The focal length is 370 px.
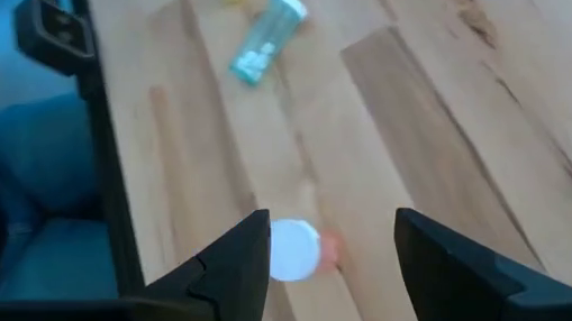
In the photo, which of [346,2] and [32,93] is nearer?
[346,2]

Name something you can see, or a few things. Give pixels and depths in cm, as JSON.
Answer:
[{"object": "white-capped orange-pink bottle", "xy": [302, 250], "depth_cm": 15.2}]

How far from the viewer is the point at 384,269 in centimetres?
19.7

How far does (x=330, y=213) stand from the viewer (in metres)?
0.215

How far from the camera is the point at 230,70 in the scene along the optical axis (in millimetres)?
263

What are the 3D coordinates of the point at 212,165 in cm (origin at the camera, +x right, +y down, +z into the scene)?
(-4.9, 0.3, 25.1)

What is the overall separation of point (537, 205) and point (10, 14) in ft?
7.648

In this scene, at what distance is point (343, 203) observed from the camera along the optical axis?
0.214m

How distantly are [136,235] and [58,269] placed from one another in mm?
361

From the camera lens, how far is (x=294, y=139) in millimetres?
234

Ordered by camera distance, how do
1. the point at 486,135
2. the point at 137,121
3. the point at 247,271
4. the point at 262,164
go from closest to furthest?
the point at 247,271 → the point at 486,135 → the point at 262,164 → the point at 137,121

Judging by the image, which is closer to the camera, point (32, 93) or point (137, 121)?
point (137, 121)

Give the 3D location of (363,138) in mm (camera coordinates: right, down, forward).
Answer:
(47, -13, 218)

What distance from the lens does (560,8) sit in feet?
0.640

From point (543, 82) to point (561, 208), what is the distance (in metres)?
0.068

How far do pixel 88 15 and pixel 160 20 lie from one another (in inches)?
3.25

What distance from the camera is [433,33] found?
218 millimetres

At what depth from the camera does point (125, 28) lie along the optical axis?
12.42 inches
